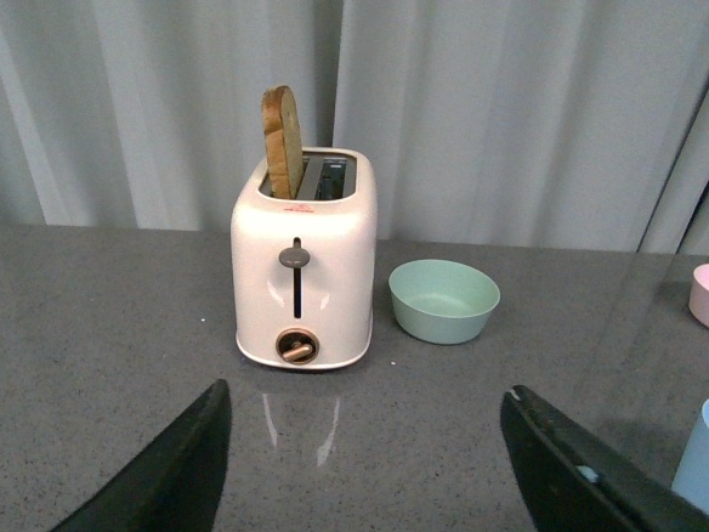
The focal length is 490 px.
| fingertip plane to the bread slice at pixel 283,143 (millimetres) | 355 |
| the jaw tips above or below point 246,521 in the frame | above |
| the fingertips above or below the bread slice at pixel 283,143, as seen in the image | below |
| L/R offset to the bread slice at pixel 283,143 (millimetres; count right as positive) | -40 |
